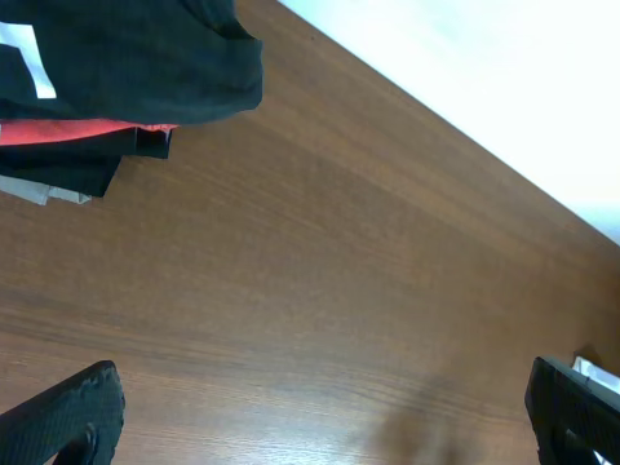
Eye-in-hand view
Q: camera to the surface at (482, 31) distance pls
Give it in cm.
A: Approximately 45.3cm.
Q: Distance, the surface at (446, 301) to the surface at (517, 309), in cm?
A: Approximately 18.0cm.
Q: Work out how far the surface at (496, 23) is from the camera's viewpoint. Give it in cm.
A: Approximately 43.6cm.
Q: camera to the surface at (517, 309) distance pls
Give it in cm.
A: Approximately 70.2cm.
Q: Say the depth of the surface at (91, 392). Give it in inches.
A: Approximately 3.3in.
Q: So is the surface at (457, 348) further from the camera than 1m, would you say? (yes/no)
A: No.
